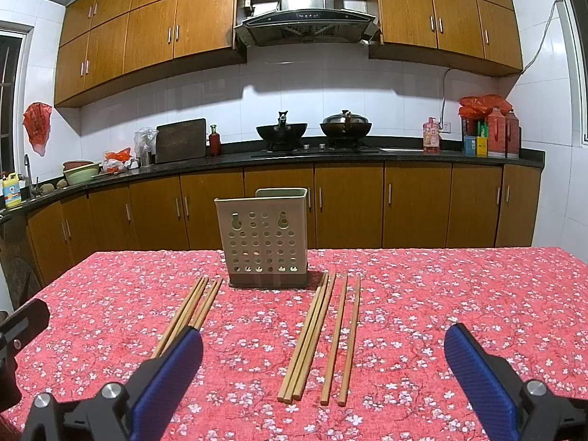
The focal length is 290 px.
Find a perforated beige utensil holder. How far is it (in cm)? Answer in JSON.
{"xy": [264, 236], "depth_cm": 41.9}
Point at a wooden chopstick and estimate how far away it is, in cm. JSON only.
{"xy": [356, 301], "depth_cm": 40.6}
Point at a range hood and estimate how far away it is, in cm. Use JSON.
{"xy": [306, 16], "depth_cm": 129.8}
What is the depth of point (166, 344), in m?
0.31
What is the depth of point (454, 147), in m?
2.02
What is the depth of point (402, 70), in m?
1.82
